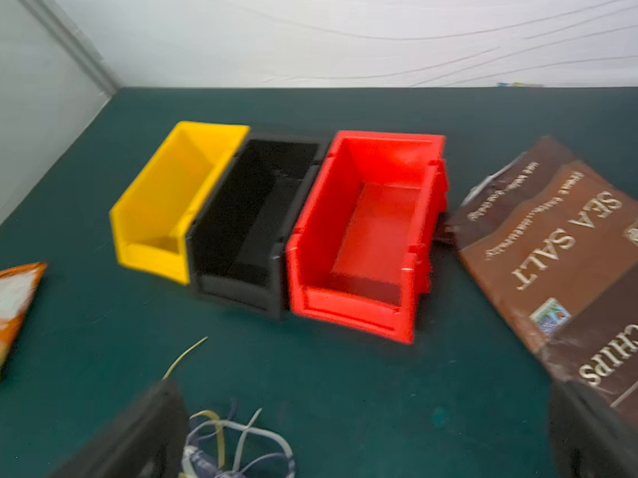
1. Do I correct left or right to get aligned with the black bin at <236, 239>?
left
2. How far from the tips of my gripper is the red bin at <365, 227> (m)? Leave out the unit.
0.35
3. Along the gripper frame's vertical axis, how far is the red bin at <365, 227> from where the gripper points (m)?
0.15 down
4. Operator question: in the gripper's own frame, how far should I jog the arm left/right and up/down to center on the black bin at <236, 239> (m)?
0.16 left and 0.17 down
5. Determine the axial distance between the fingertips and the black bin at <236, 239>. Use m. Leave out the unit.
0.33
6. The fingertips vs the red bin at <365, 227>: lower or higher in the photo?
lower
